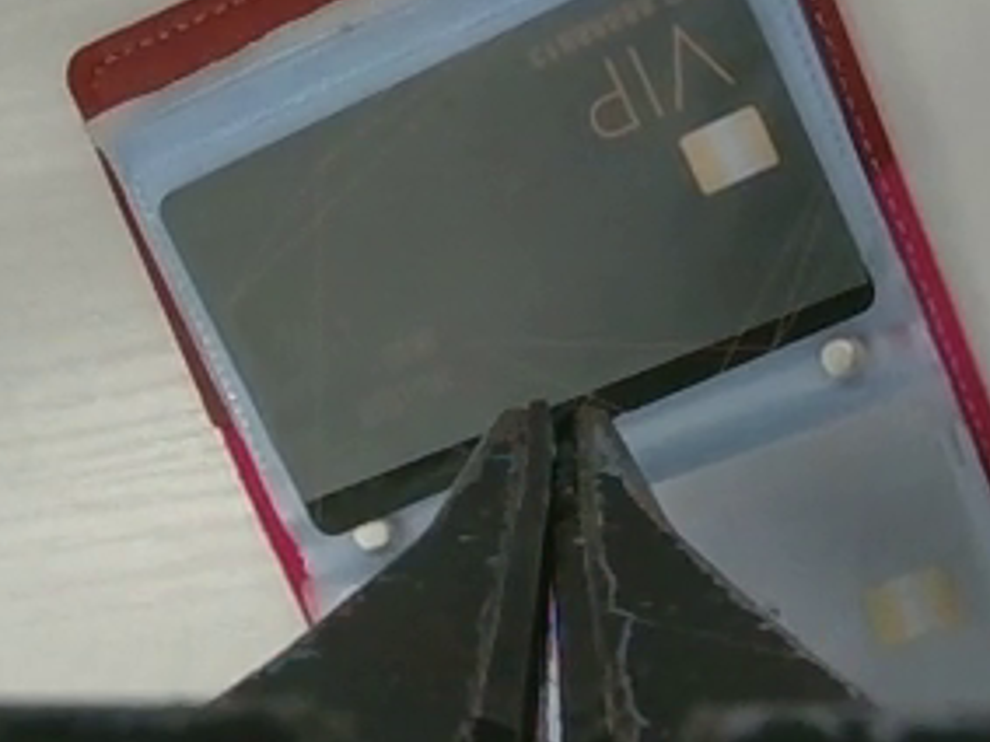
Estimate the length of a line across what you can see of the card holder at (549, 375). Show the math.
Physical span ≈ 10.3 cm
Endpoints: (250, 494), (924, 228)
Span in the image = √((924 - 250)² + (494 - 228)²) = 725 px
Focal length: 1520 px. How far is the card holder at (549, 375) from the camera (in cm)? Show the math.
Distance from the camera = focal length · physical span / span in the image = 1520 · 10.3 / 725 = 21.6 cm
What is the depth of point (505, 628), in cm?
9.0
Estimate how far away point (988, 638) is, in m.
0.204
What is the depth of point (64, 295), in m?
0.225
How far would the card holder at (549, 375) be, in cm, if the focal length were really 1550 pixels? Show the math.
Distance from the camera = focal length · physical span / span in the image = 1550 · 10.3 / 725 = 22.0 cm
